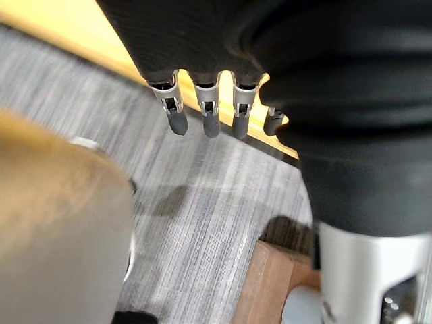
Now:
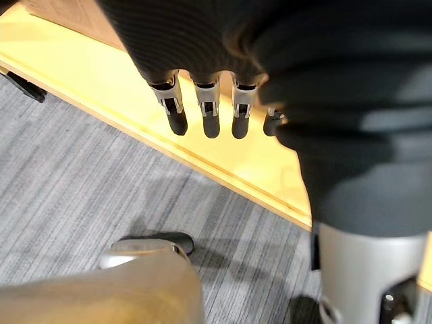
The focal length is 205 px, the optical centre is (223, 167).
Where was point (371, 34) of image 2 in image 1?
on the gripper
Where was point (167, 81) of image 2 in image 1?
on the gripper
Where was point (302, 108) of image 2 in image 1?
on the gripper
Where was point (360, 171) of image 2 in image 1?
on the gripper
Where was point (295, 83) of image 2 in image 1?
on the gripper
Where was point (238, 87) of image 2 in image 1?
on the gripper
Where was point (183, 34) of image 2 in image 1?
on the gripper
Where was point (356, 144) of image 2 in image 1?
on the gripper
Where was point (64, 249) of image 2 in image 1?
hidden
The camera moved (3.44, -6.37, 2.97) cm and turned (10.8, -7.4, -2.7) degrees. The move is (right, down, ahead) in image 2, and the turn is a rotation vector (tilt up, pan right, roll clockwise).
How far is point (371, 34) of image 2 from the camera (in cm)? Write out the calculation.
Match in image 1: it moves with the camera, so can't triangulate
Depth ≈ 4.0 cm
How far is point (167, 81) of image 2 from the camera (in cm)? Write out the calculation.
Match in image 1: it moves with the camera, so can't triangulate
Depth ≈ 11.2 cm
